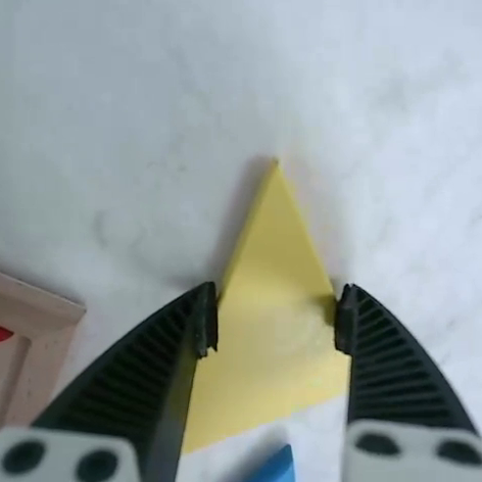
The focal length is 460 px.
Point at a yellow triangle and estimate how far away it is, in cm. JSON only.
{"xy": [274, 251], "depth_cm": 11.6}
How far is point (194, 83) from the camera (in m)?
0.106
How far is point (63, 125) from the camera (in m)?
0.110
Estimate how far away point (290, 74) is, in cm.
10.5
